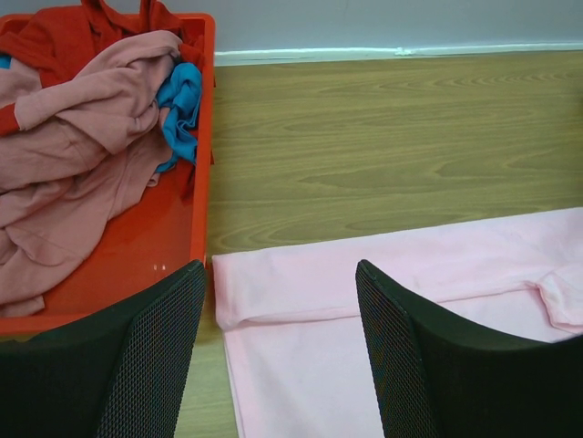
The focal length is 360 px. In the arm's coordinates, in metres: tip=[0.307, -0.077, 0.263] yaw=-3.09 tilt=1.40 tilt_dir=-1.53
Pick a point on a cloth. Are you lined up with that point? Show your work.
Cloth: pixel (178, 95)
Going straight down, the gripper lands at: (276, 364)
Gap right in the image: about -0.119 m
Gap up in the image: about 0.276 m
Image right, in the arm's axes = (cos(yaw), sin(yaw)) = (cos(-3.09), sin(-3.09)) = (-0.999, -0.052)
Image up, in the arm's axes = (-sin(yaw), cos(yaw)) = (0.052, -0.999)
Move = gap right * image right + gap up * image up = -0.119 * (-0.999, -0.052) + 0.276 * (0.052, -0.999) = (0.133, -0.270) m
New position = tip + move = (0.307, -0.077) + (0.133, -0.270) = (0.440, -0.347) m
Length of the move = sqrt(0.133^2 + (-0.270)^2) = 0.301 m
Lined up (within 0.02 m)? 0.301 >= 0.02, so no
